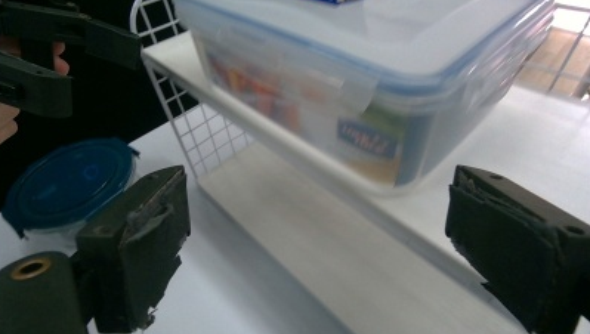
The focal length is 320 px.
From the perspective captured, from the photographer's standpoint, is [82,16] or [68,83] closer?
[68,83]

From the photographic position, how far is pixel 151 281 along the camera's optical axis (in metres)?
0.07

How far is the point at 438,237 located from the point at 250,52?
13.5 cm

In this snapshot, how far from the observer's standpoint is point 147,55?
12.08 inches

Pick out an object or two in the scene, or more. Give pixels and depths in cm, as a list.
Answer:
- dark blue lid (70,182): 38.9 cm

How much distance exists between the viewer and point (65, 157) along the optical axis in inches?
16.62

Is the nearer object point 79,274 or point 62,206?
point 79,274

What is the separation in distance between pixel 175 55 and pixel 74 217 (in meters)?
0.22

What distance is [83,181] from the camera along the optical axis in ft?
1.27

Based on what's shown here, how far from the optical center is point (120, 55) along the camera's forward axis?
0.23 m

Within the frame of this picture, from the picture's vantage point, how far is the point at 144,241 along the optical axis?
7.2cm

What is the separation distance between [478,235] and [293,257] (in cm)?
28.3

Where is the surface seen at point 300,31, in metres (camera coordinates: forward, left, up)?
(0.153, -0.003, 0.065)

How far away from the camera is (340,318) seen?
0.30 metres

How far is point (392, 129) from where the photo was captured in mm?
133

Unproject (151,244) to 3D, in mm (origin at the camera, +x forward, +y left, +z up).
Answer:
(75, 33, -18)

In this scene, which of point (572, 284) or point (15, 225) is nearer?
point (572, 284)

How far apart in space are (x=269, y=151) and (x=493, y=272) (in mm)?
406
